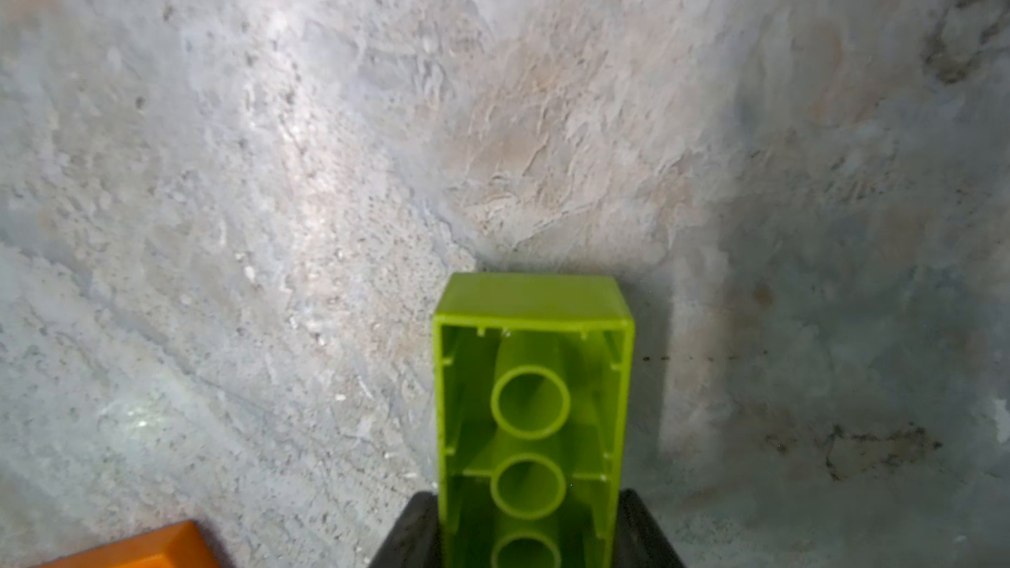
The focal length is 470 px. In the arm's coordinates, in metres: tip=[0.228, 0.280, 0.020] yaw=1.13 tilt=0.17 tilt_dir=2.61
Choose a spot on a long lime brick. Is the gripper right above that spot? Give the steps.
Long lime brick: at (531, 414)
Spot straight below the gripper: (517, 515)
Offset right in the picture ≈ 0.002 m
Offset up in the picture ≈ 0.023 m
Picture right, in the arm's axes = (cos(yaw), sin(yaw)) = (cos(1.13), sin(1.13)) = (0.427, 0.904)
Picture up, in the arm's axes = (-sin(yaw), cos(yaw)) = (-0.904, 0.427)
Move = offset right · picture right + offset up · picture up = 0.002 · (0.427, 0.904) + 0.023 · (-0.904, 0.427) = (-0.020, 0.012) m
Target = tip + move = (0.228, 0.280) + (-0.020, 0.012) = (0.208, 0.292) m
Length of the move = √((-0.020)² + 0.012²) = 0.023 m
Lined up (within 0.02 m)? 0.023 ≥ 0.02, so no
